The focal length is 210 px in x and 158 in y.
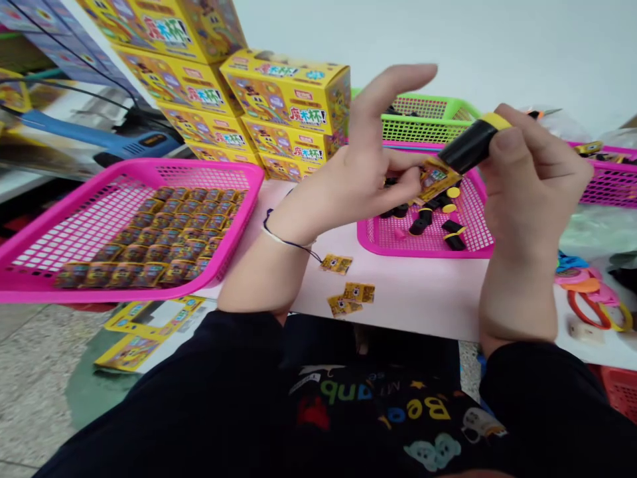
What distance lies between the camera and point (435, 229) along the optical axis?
1.360ft

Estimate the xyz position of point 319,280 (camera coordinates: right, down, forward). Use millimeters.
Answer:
(2, 96, 384)

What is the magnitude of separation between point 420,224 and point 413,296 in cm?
18.1

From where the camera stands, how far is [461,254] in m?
0.277

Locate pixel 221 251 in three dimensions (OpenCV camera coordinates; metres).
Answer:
(-0.133, 0.024, 0.344)

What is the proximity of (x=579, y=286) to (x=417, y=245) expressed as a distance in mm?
324

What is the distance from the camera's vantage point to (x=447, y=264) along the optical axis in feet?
1.220

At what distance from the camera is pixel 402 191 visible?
5.98 inches

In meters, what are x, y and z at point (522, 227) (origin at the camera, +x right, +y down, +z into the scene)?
(0.159, -0.012, 0.133)

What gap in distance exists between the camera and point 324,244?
0.446m

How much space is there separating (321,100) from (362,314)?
1.426 feet

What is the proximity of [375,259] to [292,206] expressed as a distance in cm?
27.4

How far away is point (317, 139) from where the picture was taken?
0.397 meters

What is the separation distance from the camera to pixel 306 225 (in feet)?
0.557

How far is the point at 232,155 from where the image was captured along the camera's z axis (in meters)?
0.537

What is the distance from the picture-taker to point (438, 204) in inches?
17.03
